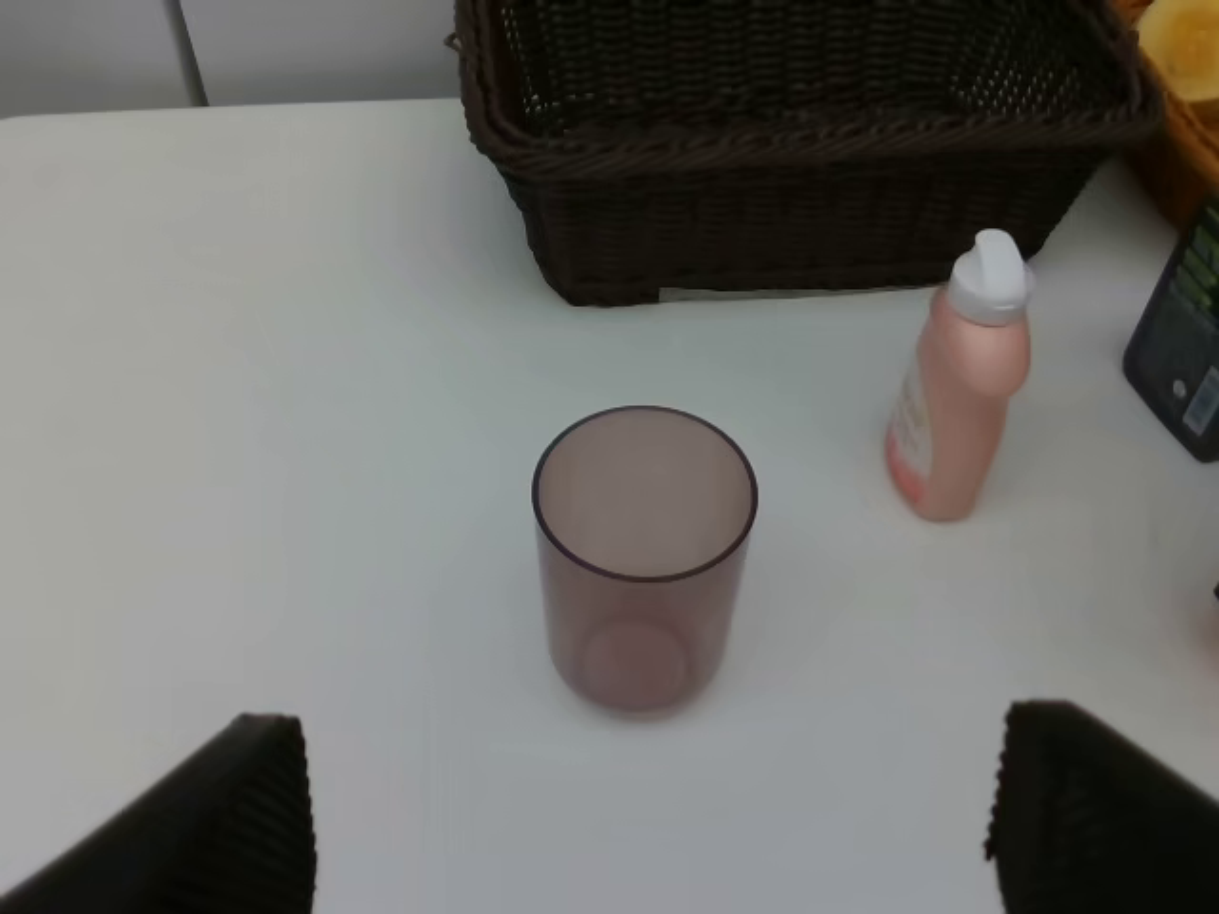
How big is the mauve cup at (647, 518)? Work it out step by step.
True span ≈ 10.6 cm
Edge pixels: (635, 408), (669, 707)
Span in pixels = √((669 - 635)² + (707 - 408)²) = 301 px
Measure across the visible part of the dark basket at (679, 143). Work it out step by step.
True span ≈ 26.1 cm
Edge pixels: (484, 152), (1109, 152)
Span in pixels = 1109 - 484 = 625 px
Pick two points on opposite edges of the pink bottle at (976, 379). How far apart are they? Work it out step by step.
True span ≈ 4.0 cm
Edge pixels: (914, 358), (1013, 392)
Span in pixels = √((1013 - 914)² + (392 - 358)²) = 105 px
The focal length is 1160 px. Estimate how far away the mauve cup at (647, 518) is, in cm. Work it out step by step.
Distance = focal length · true span / span in pixels = 1160 · 10.6 / 301 = 40.9 cm
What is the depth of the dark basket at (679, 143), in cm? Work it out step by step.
Distance = focal length · true span / span in pixels = 1160 · 26.1 / 625 = 48.4 cm
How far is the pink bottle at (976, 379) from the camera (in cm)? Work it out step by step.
Distance = focal length · true span / span in pixels = 1160 · 4.0 / 105 = 44.2 cm
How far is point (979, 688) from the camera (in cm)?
42.3
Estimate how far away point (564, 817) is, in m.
0.387
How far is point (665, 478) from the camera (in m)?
0.393
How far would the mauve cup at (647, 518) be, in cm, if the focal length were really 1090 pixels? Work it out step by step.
Distance = focal length · true span / span in pixels = 1090 · 10.6 / 301 = 38.4 cm
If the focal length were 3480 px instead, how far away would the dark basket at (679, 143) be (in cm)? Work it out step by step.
Distance = focal length · true span / span in pixels = 3480 · 26.1 / 625 = 145.3 cm
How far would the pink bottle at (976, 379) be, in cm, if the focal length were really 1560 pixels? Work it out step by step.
Distance = focal length · true span / span in pixels = 1560 · 4.0 / 105 = 59.4 cm
